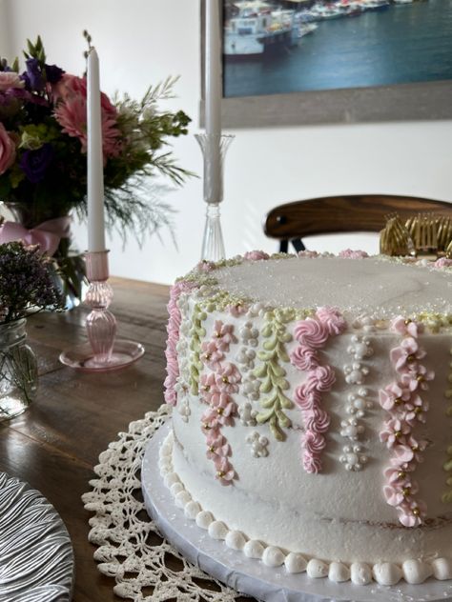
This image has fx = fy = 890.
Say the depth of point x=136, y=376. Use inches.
about 38.3 inches
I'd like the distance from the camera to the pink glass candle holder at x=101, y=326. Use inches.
about 39.3 inches
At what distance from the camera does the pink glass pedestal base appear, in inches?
about 39.2 inches
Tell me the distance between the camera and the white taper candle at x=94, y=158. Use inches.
about 37.9 inches
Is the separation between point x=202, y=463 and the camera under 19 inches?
no
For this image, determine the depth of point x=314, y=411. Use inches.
about 26.5 inches
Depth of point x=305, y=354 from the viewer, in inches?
about 26.4 inches
